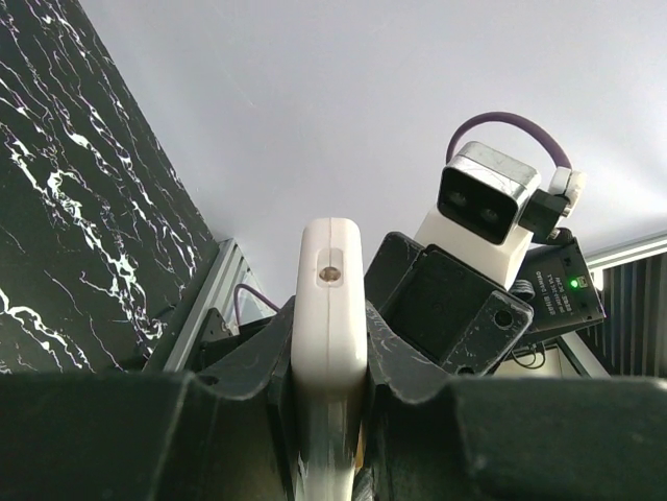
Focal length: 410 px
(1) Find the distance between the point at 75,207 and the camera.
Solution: 0.425 metres
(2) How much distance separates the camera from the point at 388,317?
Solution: 0.223 metres
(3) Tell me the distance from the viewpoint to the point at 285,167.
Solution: 0.744 metres
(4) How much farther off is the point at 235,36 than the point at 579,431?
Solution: 0.603 metres
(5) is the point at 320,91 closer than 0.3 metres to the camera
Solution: no
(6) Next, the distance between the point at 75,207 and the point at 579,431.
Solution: 0.495 metres
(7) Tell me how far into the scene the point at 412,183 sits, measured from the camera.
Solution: 0.768 metres
